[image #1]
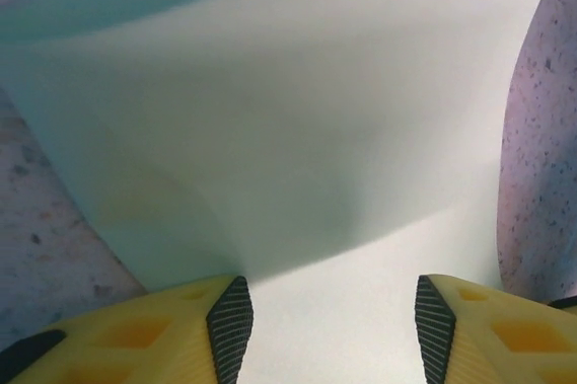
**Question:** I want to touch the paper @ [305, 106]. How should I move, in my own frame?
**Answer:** Left by 1 centimetre, up by 4 centimetres, forward by 2 centimetres.

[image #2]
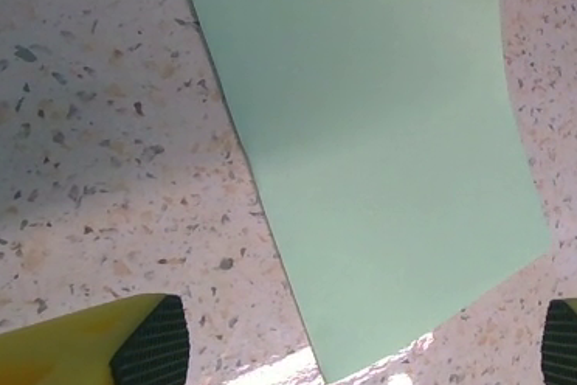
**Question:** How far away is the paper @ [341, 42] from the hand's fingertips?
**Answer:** Around 11 centimetres.

